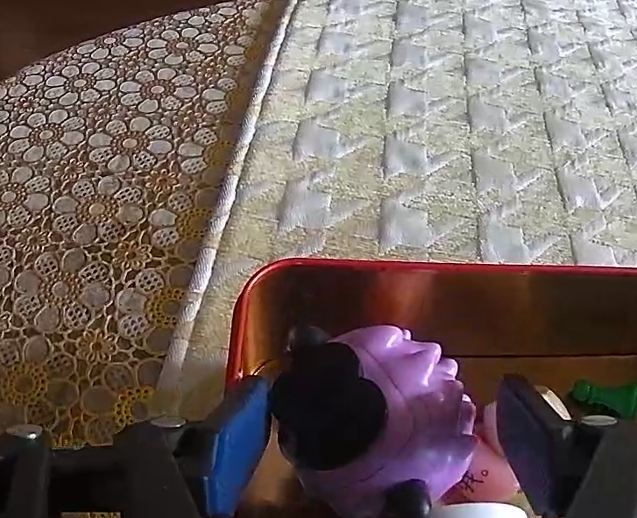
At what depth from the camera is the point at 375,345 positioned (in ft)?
0.47

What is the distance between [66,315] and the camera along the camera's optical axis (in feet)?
0.82

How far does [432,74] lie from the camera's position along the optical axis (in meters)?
0.36

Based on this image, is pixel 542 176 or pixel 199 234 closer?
pixel 199 234

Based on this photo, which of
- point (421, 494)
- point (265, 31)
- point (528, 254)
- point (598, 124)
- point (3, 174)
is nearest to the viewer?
point (421, 494)

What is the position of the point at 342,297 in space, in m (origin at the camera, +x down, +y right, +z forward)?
(0.012, 0.007, 0.197)

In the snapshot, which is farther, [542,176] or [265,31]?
[265,31]

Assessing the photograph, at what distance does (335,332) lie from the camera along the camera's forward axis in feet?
0.69

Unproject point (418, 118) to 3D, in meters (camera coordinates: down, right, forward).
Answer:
(-0.073, 0.051, 0.333)

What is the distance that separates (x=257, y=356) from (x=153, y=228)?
0.358ft

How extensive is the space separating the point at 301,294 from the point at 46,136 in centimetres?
20.0

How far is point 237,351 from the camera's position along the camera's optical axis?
0.17m

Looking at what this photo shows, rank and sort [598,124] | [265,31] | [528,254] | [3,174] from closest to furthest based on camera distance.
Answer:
[528,254], [3,174], [598,124], [265,31]

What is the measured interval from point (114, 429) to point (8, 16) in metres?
1.42

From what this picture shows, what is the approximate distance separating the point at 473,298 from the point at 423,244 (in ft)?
0.27

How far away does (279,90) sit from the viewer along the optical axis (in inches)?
13.41

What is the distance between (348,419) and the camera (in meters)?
0.14

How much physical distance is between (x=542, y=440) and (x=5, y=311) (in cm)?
22.2

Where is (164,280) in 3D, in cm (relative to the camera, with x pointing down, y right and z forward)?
(0.9, -6.3, 26.4)

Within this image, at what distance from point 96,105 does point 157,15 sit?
1094mm

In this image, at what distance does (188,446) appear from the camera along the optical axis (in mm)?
99

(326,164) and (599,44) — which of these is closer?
(326,164)

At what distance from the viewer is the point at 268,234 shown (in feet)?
0.91
